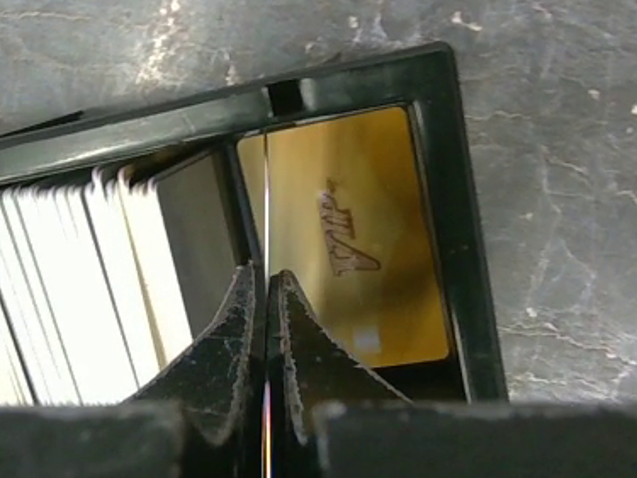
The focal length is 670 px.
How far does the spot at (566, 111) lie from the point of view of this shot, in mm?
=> It's 208mm away.
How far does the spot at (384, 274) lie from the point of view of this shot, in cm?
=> Looks like 22.0cm.
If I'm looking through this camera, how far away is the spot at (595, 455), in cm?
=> Depth: 3.4cm.
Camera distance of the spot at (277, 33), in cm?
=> About 20.9cm.
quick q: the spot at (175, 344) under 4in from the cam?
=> no
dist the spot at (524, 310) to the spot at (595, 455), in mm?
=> Close to 204mm.
